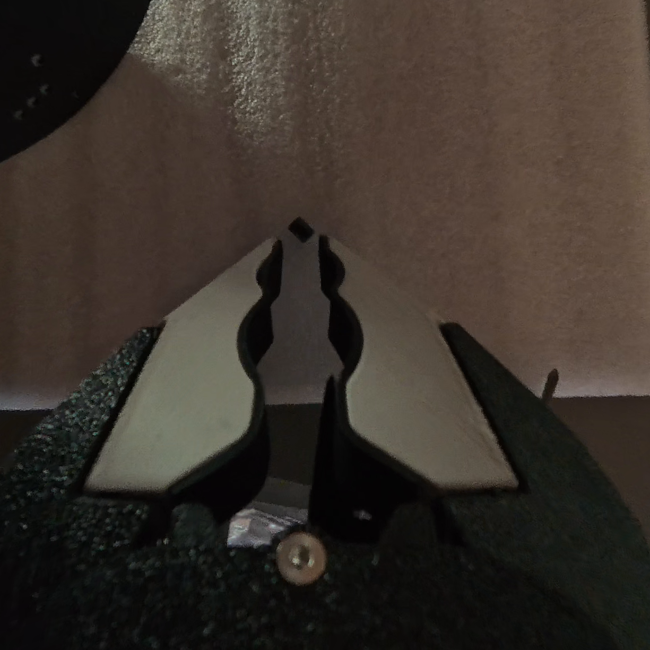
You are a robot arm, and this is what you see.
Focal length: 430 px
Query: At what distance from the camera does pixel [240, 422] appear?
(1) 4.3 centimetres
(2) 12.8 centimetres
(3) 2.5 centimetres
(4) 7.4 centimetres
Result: (4)
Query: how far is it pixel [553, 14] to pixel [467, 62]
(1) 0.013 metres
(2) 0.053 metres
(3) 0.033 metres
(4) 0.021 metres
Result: (3)
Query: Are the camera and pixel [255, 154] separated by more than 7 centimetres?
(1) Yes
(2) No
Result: (1)
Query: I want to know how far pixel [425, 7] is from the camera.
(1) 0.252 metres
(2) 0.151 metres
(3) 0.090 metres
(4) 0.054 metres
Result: (2)
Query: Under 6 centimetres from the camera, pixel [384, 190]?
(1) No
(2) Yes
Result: (1)
